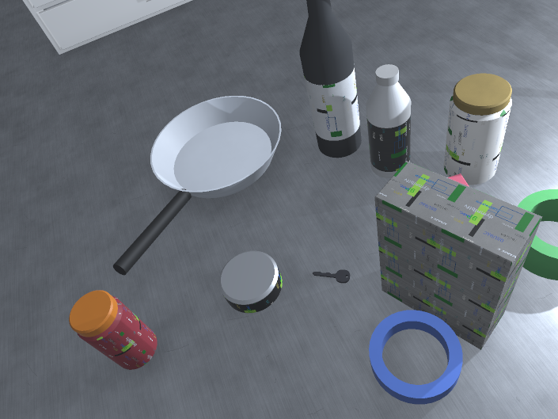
- Looking at this photo, is the jar located at 476,127 farther from the camera than the box located at 450,249?
= yes
- Looking at this photo, is the point at 104,293 farther from the camera than the bottle located at 389,123?
= no
- Looking at this photo, is the point at 328,84 farther from the camera than the point at 489,306?
= yes
- Looking at this photo, is the point at 44,55 farther from the camera than the point at 187,283?
= yes
- Looking at this photo, is the point at 430,175 farther from the camera than the point at 58,298?
= no
- I'd like to know the distance between the box located at 450,249 and the point at 187,283. [centimetres]
= 39.8
- Distance from the bottle located at 389,123 to the jar located at 476,127 in centimetres?
= 11.4
